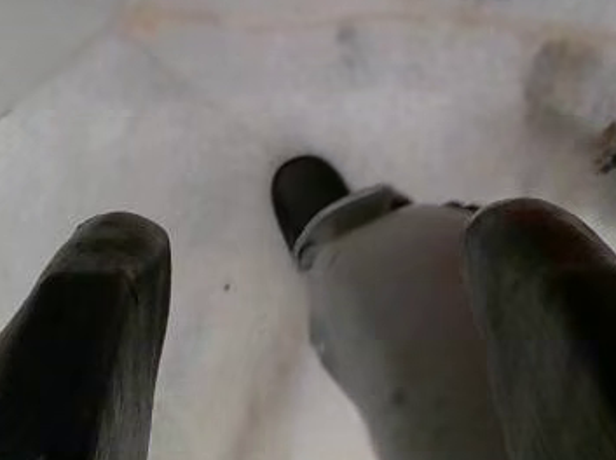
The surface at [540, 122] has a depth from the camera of 64 cm.
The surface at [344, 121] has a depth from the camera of 63 cm.
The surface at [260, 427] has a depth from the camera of 66 cm.
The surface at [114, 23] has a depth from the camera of 60 cm.
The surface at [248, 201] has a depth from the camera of 63 cm.
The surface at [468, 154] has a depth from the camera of 64 cm.
